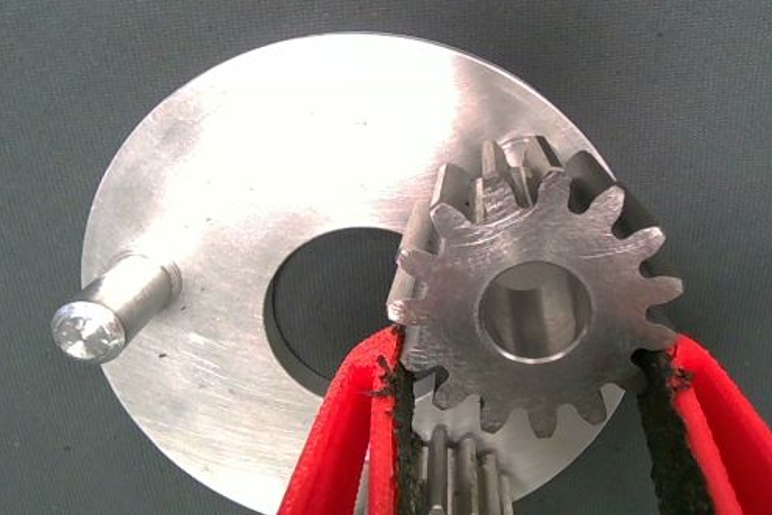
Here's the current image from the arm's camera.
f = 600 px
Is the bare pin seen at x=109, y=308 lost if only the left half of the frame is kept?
no
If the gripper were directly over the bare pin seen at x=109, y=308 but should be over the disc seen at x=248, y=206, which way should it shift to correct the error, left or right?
right
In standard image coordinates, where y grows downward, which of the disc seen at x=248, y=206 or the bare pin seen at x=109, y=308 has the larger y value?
the bare pin
